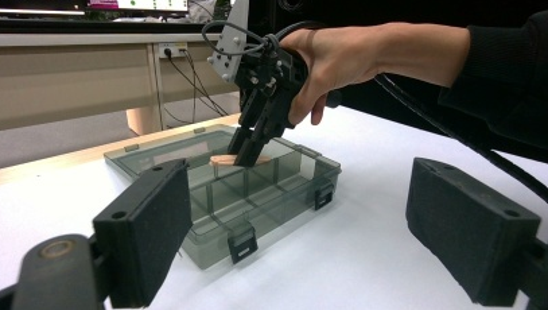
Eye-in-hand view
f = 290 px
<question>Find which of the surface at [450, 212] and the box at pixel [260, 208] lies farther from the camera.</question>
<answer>The box at pixel [260, 208].</answer>
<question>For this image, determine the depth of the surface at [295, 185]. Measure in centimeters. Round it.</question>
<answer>Roughly 38cm.</answer>
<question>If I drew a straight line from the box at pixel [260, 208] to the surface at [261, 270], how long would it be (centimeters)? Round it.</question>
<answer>Roughly 5cm.</answer>
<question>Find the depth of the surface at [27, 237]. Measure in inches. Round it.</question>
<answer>Roughly 11in.</answer>
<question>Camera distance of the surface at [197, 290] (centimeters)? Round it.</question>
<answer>Roughly 24cm.</answer>
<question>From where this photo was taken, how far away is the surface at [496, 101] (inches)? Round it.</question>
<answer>Roughly 10in.</answer>
